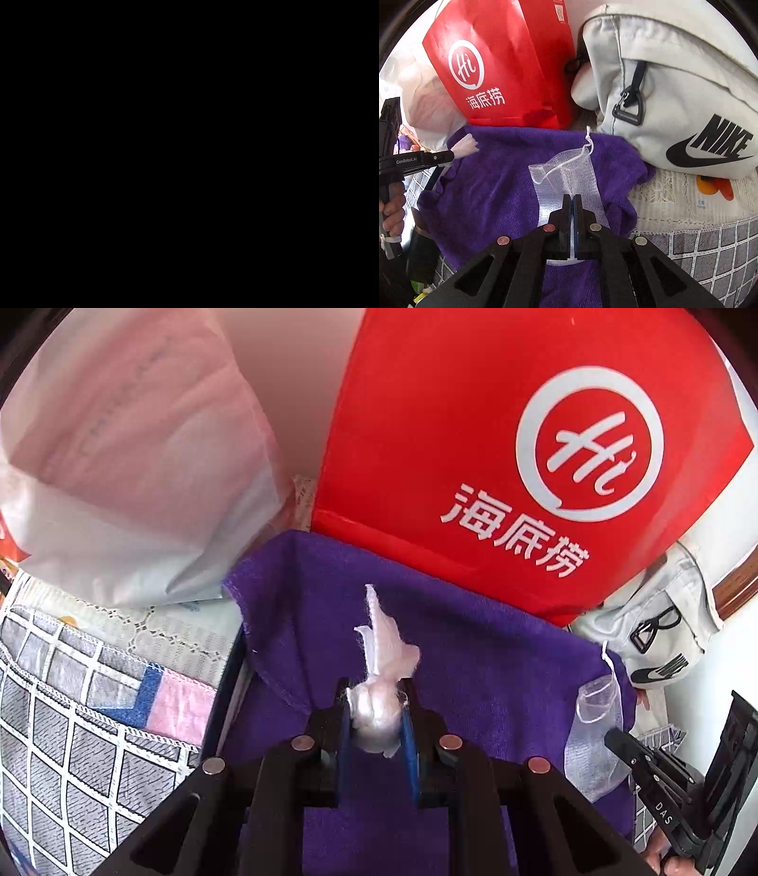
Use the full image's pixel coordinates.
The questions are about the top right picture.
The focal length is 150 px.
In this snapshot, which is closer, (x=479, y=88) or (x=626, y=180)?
(x=626, y=180)

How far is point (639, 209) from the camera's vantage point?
0.463ft

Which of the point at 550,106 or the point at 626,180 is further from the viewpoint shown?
the point at 550,106

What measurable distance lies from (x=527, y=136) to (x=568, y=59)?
123 mm

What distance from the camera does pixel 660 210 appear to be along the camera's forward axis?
0.441ft

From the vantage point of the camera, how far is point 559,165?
5.42 inches

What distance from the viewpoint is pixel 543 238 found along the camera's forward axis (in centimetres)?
6.9

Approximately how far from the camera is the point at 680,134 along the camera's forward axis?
0.11 metres

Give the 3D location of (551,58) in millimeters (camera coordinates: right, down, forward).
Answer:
(-23, -120, 137)

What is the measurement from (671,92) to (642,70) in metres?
0.03

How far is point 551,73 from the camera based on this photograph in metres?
0.15

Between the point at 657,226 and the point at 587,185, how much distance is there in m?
0.09

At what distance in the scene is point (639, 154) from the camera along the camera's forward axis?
14.9cm

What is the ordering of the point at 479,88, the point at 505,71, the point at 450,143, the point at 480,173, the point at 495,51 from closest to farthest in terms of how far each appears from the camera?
the point at 495,51 < the point at 505,71 < the point at 479,88 < the point at 480,173 < the point at 450,143

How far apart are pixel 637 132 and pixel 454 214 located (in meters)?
0.28

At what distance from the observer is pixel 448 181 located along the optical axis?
0.690 ft

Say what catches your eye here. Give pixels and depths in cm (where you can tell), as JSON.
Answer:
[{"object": "red paper shopping bag", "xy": [497, 66], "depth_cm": 12.7}, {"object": "light grey Nike sling bag", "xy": [687, 95], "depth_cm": 8.7}, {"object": "white mesh drawstring pouch", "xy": [568, 173]}, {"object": "purple towel", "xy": [492, 189], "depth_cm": 18.3}, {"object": "checked bedding", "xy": [711, 256]}]

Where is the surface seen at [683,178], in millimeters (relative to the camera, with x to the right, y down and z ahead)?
(145, 22, 148)
